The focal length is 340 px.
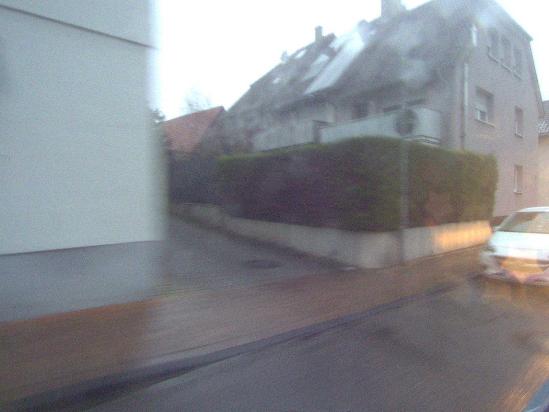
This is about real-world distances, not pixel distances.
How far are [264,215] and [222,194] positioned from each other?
7.75 feet

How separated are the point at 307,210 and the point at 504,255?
4399mm

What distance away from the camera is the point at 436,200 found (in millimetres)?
8490

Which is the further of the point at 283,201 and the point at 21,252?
the point at 283,201

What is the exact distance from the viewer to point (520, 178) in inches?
656

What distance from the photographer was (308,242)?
888cm

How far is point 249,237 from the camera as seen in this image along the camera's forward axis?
1063cm

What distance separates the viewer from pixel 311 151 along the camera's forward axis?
27.8 ft

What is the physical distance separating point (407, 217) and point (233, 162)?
6064 millimetres

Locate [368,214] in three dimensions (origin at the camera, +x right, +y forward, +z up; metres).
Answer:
(2.03, 7.28, -0.18)

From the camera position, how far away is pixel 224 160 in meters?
11.9

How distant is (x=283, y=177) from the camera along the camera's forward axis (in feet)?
31.0

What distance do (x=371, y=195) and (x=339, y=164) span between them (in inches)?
40.6

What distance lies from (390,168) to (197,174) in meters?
9.04

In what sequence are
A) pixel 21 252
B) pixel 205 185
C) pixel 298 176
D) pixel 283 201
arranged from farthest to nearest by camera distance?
pixel 205 185, pixel 283 201, pixel 298 176, pixel 21 252

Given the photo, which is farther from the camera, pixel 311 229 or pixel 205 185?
pixel 205 185

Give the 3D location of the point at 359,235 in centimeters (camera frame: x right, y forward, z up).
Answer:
(190, 753, -63)

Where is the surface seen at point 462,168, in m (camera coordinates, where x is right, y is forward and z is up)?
(5.18, 9.17, 0.99)

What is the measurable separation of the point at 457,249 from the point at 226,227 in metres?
7.55

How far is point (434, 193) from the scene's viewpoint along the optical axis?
8316 mm

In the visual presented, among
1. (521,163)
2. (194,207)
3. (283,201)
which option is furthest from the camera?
(521,163)

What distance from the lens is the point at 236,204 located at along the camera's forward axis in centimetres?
1153

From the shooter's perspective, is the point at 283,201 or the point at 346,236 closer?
the point at 346,236
